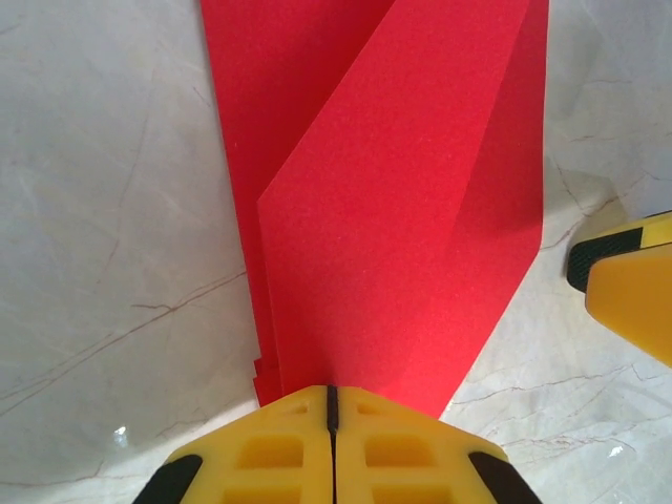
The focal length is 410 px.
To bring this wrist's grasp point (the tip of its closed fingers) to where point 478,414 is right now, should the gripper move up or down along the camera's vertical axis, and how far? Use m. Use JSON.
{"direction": "down", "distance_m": 0.020}

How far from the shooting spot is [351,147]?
0.270ft

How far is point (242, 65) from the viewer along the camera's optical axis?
7.7cm

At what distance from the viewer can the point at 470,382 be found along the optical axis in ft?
0.444

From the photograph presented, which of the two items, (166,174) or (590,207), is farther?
(590,207)

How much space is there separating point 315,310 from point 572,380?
0.132 meters

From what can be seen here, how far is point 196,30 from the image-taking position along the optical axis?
76 millimetres

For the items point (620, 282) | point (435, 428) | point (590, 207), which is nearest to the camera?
point (435, 428)

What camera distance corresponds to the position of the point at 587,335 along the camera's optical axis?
160 mm

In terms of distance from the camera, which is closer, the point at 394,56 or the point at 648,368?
the point at 394,56

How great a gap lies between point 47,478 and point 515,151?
5.31 inches

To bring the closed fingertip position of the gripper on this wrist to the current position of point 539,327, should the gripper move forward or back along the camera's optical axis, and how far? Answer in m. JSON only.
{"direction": "forward", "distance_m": 0.052}

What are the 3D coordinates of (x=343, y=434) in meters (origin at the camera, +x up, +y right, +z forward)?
(-0.030, 0.002, 0.069)

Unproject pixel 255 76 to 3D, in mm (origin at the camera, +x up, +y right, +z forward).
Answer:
(33, -14, 77)

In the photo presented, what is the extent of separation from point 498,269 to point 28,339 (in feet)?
0.384

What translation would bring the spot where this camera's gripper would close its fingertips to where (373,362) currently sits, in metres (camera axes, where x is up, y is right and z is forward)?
(0.009, 0.009, 0.005)

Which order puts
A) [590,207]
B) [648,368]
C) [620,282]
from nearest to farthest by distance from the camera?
[620,282] → [590,207] → [648,368]

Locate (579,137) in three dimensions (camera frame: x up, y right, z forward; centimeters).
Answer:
(3.7, 7.9, 13.0)

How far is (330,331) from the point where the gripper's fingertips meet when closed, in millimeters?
19

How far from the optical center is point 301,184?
3.14 inches

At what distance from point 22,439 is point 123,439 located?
0.018 metres

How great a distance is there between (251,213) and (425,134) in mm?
42

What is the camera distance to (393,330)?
0.099 meters

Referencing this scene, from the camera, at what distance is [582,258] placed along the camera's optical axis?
0.139m

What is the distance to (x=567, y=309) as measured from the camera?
0.150 metres

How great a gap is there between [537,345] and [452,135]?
0.300 ft
